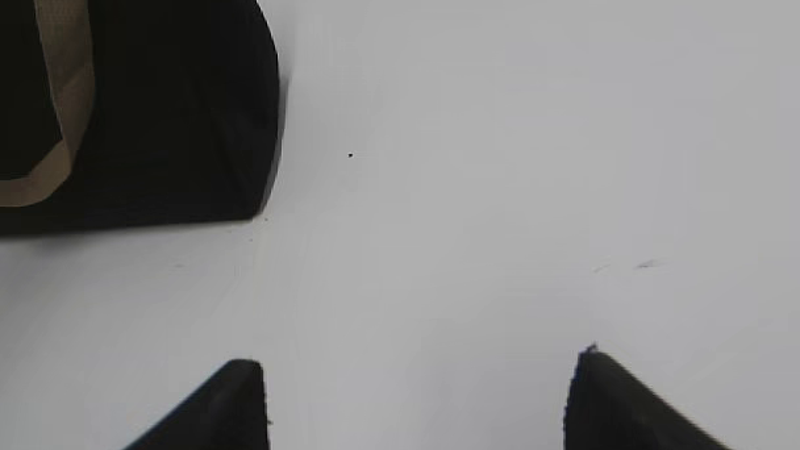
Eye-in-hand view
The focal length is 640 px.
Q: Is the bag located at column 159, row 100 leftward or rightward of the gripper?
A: Left.
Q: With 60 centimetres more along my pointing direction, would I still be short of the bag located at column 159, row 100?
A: No.
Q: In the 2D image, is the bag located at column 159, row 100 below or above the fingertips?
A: Above.
